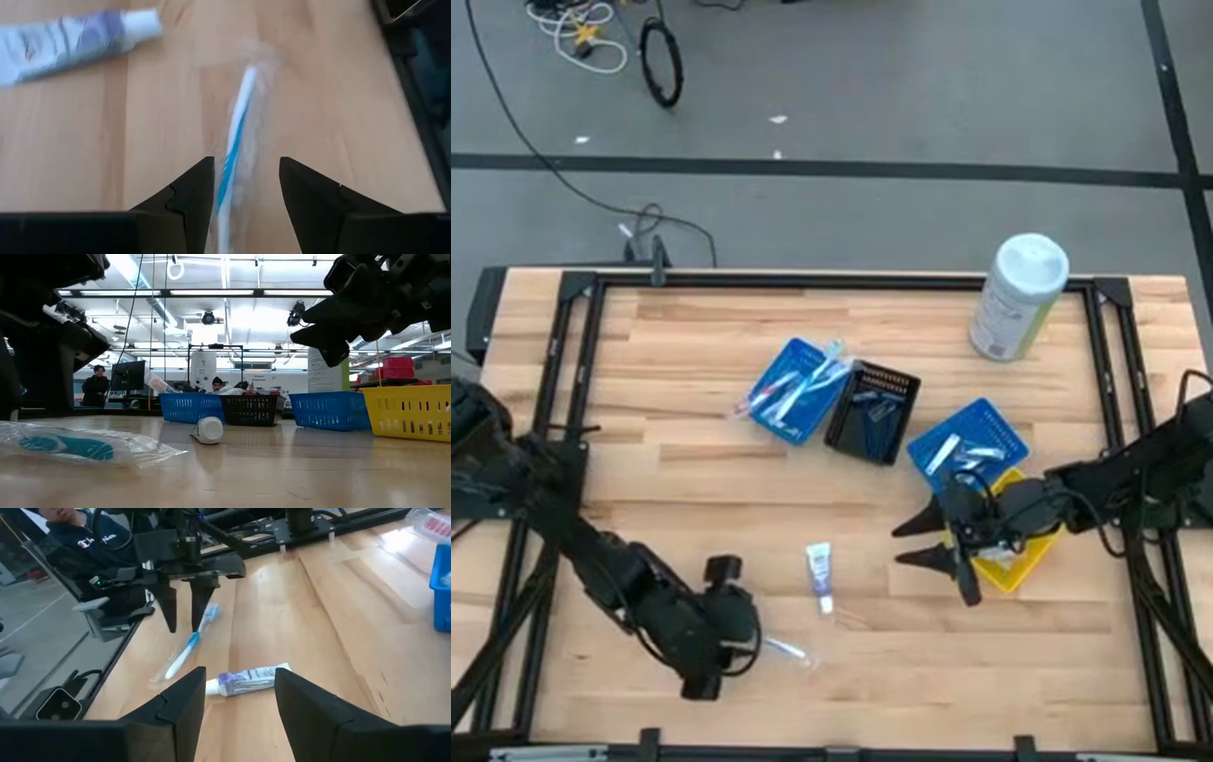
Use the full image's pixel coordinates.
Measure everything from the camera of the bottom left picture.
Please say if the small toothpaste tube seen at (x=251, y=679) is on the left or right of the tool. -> Right.
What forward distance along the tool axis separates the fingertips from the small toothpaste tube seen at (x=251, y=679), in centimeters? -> 11.8cm.
